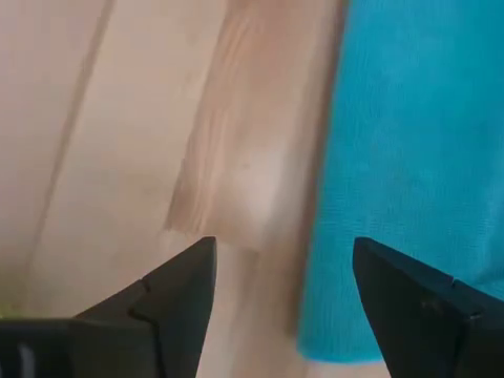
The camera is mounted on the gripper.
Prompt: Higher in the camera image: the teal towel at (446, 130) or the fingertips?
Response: the teal towel at (446, 130)

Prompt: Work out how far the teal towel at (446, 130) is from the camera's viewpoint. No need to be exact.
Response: 178 mm

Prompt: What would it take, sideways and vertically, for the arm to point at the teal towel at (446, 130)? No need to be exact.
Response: 91 mm right / 23 mm up

